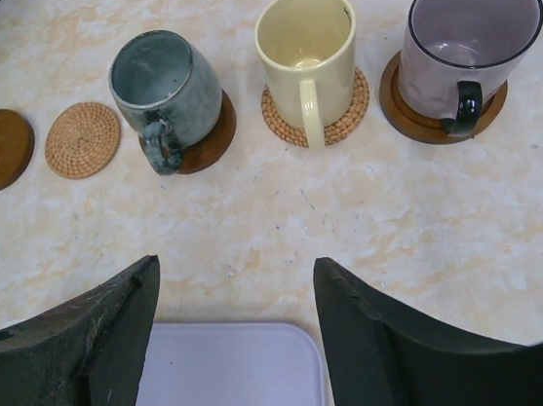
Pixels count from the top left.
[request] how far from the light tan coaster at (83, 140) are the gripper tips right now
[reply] ~360 millimetres
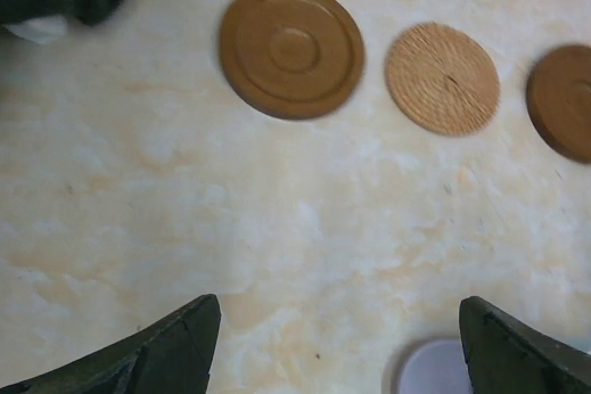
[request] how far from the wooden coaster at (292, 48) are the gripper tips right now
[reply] ~251 millimetres
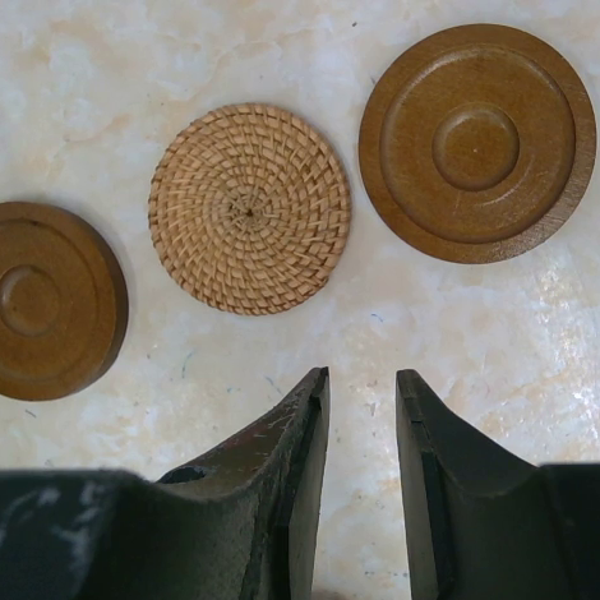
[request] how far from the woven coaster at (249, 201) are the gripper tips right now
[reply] ~141 millimetres
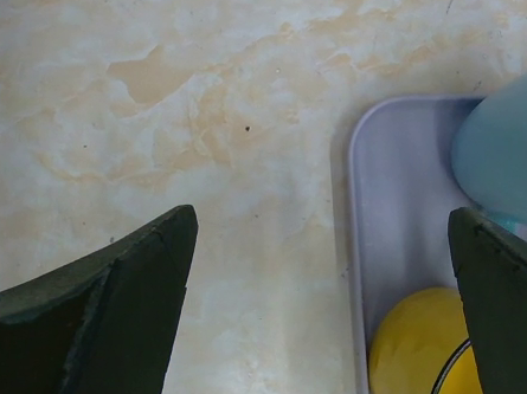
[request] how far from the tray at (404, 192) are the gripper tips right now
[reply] ~124 millimetres
